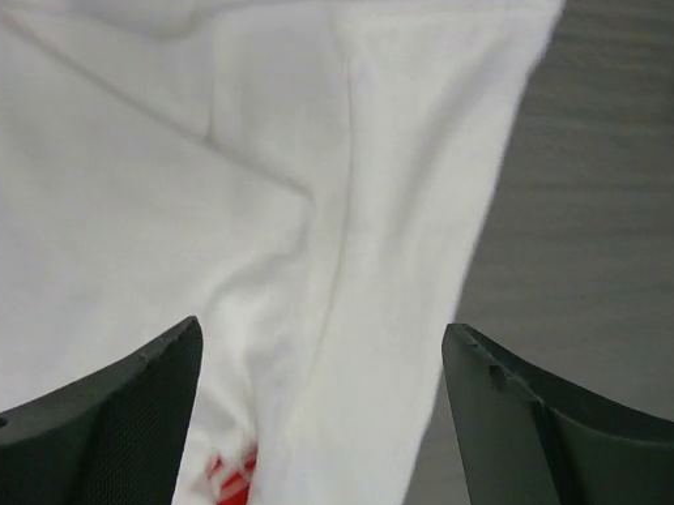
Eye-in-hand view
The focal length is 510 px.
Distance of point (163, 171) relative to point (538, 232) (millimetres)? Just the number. 195
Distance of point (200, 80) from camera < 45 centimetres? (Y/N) Y
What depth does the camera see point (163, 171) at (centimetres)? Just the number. 21.5
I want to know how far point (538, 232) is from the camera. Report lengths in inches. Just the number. 11.0
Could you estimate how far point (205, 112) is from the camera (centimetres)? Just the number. 21.3
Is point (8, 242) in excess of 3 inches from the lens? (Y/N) Y
